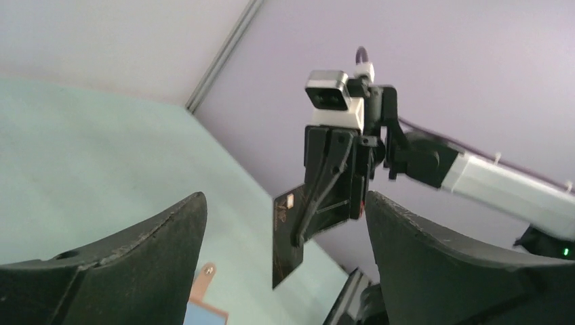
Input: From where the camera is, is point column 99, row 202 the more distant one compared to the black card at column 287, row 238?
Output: Yes.
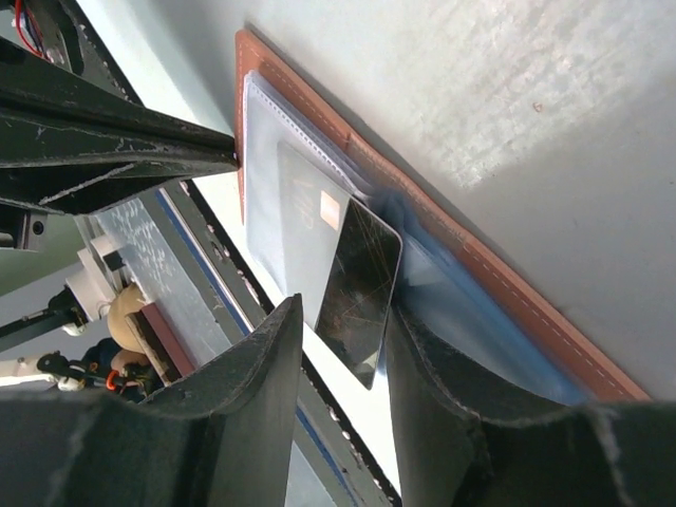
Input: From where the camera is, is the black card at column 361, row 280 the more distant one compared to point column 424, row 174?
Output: Yes.
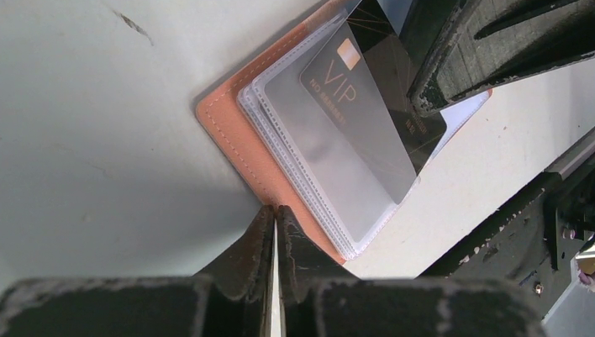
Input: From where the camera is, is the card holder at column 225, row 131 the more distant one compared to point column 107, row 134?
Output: Yes.
